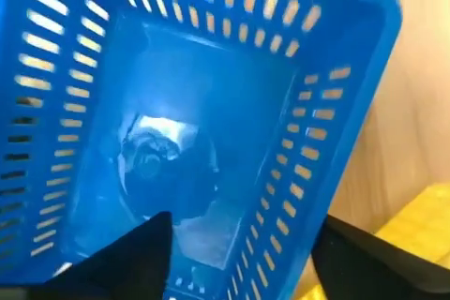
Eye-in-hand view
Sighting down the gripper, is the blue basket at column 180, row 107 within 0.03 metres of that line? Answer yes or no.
no

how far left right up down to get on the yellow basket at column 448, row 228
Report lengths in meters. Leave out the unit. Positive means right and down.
[0.077, 0.002]

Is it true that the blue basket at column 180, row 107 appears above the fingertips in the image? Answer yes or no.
yes

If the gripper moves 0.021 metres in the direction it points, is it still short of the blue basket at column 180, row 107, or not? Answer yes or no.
yes

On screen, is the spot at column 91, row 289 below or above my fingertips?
below

